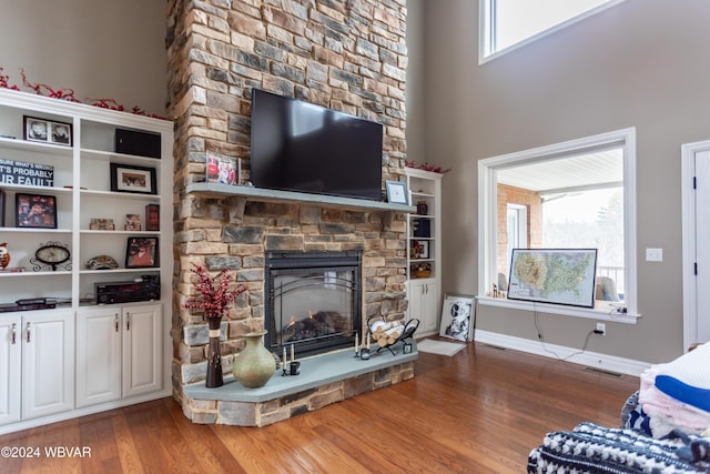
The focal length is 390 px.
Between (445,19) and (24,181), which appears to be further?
(445,19)

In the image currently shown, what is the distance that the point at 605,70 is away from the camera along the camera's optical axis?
3787 mm

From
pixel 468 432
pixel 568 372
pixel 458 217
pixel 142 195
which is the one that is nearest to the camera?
pixel 468 432

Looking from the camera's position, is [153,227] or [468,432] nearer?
[468,432]

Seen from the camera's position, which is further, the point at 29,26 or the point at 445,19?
the point at 445,19

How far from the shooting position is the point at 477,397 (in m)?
3.01

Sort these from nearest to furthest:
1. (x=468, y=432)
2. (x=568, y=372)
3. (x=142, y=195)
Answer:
(x=468, y=432)
(x=142, y=195)
(x=568, y=372)

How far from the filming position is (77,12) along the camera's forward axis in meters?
3.05

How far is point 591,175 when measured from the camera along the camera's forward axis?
17.0 feet

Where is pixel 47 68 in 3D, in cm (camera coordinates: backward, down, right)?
(-293, -128, -234)

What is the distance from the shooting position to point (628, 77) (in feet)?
11.9

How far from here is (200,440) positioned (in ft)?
7.76

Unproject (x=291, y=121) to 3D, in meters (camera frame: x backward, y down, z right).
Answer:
(-3.04, -0.91, -0.50)

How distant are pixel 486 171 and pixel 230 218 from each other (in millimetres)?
3291

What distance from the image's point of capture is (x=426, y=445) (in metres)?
2.30

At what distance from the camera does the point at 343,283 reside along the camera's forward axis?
3525mm

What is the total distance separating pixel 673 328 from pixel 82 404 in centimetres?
474

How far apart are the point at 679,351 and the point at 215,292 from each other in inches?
152

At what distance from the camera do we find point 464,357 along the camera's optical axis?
13.4 ft

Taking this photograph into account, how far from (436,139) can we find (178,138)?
11.4 feet

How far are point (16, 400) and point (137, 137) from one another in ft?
6.44

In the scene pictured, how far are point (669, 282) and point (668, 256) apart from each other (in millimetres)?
223

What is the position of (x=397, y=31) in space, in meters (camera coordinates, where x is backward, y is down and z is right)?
(-4.00, -2.13, 0.44)
